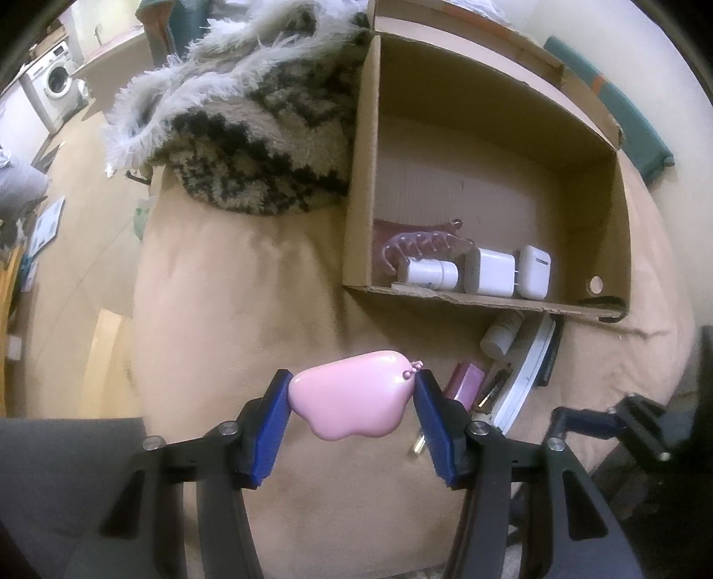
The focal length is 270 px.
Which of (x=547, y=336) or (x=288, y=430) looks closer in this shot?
(x=288, y=430)

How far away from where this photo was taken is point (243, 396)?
18.4cm

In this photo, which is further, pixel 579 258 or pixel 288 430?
pixel 579 258

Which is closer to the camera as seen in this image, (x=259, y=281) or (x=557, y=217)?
(x=259, y=281)

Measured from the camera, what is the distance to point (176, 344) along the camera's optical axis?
18.7 cm

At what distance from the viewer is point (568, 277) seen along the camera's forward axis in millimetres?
258

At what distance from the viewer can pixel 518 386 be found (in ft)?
0.59

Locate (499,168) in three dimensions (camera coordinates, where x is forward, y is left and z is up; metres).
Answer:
(0.245, -0.161, 0.149)

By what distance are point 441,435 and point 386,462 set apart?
0.441 feet

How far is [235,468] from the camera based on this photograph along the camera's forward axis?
6.3 centimetres

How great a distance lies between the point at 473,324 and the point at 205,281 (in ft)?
0.77

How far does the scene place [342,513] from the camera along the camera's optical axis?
0.540 feet

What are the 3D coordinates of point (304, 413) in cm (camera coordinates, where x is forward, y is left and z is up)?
(10.5, 2.0, -4.6)

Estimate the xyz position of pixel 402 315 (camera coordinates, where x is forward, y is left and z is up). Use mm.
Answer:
(220, -40, -10)

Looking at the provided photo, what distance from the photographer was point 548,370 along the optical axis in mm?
210

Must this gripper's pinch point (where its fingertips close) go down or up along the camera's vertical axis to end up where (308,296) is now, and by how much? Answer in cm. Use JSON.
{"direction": "up", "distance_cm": 4.0}

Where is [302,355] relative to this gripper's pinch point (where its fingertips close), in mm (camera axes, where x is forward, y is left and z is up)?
(69, 38, -4)

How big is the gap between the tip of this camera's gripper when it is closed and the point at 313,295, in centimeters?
9.7

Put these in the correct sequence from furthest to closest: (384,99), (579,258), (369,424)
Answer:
1. (579,258)
2. (384,99)
3. (369,424)

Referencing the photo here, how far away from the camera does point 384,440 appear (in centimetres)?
18.8

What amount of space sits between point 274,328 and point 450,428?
0.513 feet

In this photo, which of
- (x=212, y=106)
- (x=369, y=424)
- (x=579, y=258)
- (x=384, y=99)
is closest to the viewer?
(x=369, y=424)

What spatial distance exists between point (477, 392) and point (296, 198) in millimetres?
232

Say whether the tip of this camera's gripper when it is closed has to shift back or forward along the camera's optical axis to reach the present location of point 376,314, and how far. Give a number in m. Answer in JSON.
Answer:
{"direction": "forward", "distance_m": 0.087}

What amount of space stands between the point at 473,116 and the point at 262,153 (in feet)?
0.65

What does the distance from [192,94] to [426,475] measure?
37.7 cm

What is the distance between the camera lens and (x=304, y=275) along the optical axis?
217 millimetres
